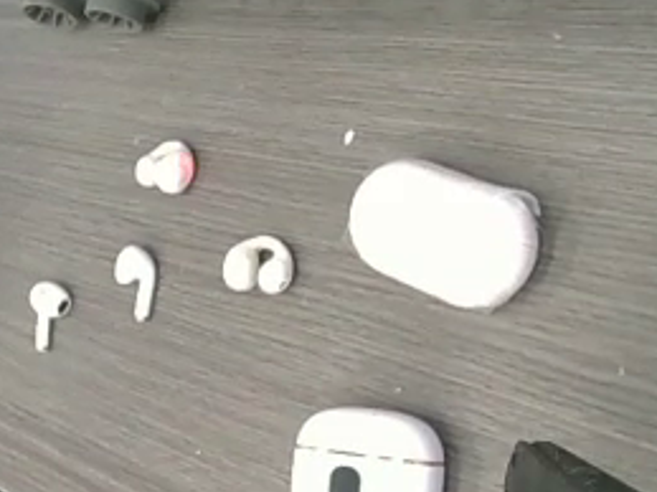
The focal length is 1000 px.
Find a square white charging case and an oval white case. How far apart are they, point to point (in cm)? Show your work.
Square white charging case: pixel (369, 475), depth ≈ 31.5 cm
Oval white case: pixel (445, 232), depth ≈ 30.9 cm
Offset across the image ≈ 8.0 cm
Depth offset = 31.5 − 30.9 = 0.6 cm
Total distance = √(offset across the image² + depth offset²) = √(8.0² + 0.6²) = 8.0 cm
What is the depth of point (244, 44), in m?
0.41
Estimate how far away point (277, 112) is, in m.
0.39
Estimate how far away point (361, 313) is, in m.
0.35
